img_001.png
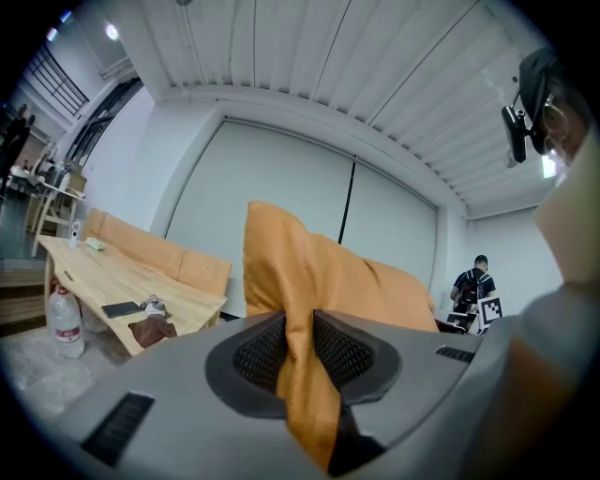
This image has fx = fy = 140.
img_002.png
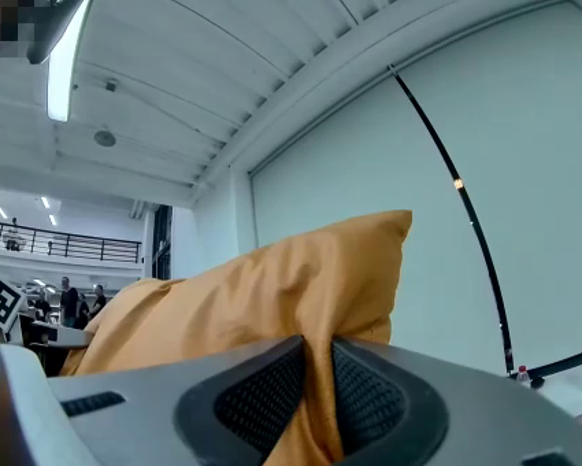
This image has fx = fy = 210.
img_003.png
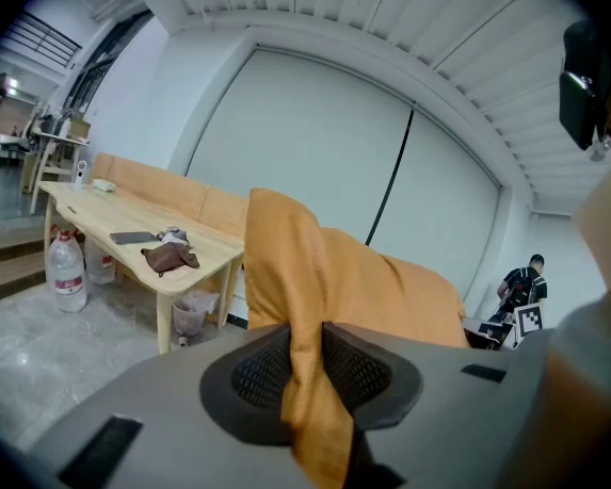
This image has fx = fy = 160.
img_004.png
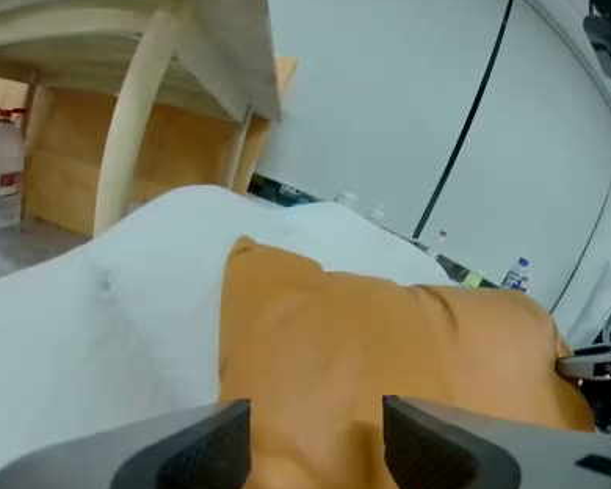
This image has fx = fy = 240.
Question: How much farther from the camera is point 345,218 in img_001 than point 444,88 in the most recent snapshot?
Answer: 38 cm

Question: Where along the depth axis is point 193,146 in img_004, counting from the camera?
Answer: 87 cm

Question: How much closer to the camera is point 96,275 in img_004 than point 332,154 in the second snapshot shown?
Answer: 136 cm

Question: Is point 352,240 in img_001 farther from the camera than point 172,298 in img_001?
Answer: Yep

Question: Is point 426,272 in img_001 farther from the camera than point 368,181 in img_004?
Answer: Yep

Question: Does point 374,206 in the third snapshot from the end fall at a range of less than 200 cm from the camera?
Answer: Yep

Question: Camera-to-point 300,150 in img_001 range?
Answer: 146 cm

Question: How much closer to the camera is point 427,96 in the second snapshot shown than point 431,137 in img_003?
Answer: 20 cm

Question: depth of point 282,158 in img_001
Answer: 141 cm

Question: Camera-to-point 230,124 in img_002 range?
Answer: 196 cm

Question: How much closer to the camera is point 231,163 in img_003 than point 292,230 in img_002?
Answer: 54 cm

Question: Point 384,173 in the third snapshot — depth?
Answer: 125 cm

